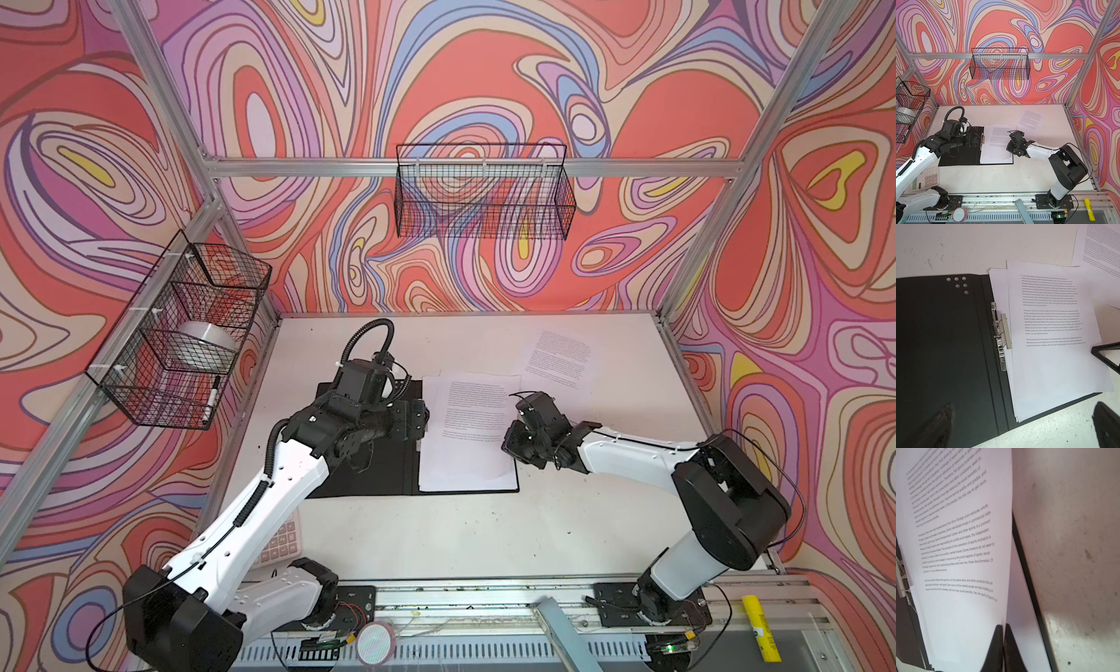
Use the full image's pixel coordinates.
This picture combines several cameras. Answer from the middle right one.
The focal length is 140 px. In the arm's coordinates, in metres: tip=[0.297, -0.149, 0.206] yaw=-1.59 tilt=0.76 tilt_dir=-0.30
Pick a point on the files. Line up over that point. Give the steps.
Files: pixel (1055, 365)
Spot straight below the gripper: (995, 386)
Gap right in the image ≈ 0.132 m
Gap up in the image ≈ 0.039 m
Image right, in the arm's axes = (cos(yaw), sin(yaw)) = (cos(-1.59), sin(-1.59)) = (-0.019, -1.000)
Image up, in the arm's axes = (-sin(yaw), cos(yaw)) = (1.000, -0.019)
Move = gap right × image right + gap up × image up = 0.132 × (-0.019, -1.000) + 0.039 × (1.000, -0.019) = (0.036, -0.133) m
Target = tip + move = (0.297, -0.149) + (0.036, -0.133) = (0.333, -0.282) m
Distance to move = √(0.036² + (-0.133)²) = 0.138 m
Lined up before the move (within 0.02 m)? 0.138 ≥ 0.02, so no
